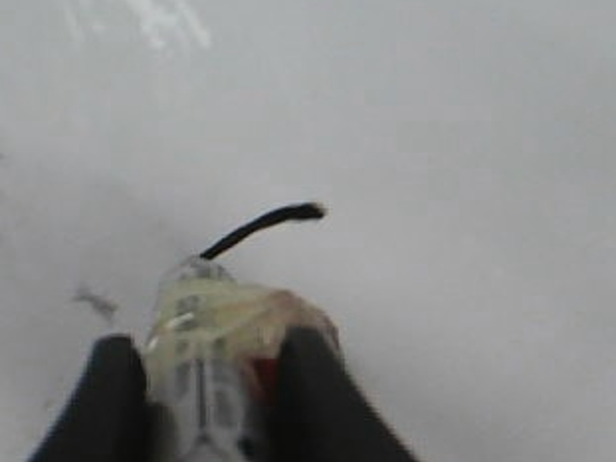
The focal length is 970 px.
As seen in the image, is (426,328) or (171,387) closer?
(171,387)

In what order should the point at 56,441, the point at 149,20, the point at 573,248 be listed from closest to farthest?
the point at 56,441 < the point at 573,248 < the point at 149,20

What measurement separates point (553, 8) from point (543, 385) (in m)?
0.065

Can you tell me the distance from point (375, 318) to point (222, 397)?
3.47 inches

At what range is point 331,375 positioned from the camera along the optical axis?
0.103 metres

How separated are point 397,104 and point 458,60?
1.4 cm

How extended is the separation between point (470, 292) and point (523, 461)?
0.030 metres

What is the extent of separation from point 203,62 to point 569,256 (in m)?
0.079

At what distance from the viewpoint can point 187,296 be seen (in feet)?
0.430

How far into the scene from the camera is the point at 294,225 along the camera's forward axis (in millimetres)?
191

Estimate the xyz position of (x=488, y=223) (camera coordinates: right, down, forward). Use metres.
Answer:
(0.032, -0.002, 0.177)

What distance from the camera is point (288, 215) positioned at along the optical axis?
0.629 ft

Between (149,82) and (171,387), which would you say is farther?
(149,82)

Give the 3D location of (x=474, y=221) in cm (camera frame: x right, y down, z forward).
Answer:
(3.0, -0.2, 17.8)

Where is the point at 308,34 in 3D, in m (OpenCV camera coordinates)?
(0.000, -0.038, 0.186)

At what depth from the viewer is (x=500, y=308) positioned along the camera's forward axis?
178 mm

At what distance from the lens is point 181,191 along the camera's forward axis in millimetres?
200

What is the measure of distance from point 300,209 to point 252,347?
7.8 centimetres

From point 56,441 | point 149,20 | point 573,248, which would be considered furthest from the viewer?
point 149,20

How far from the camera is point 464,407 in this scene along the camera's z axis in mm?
182

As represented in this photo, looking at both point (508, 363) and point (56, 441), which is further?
point (508, 363)

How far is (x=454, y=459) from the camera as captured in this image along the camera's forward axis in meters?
0.184

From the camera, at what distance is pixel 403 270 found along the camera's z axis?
18.4 centimetres
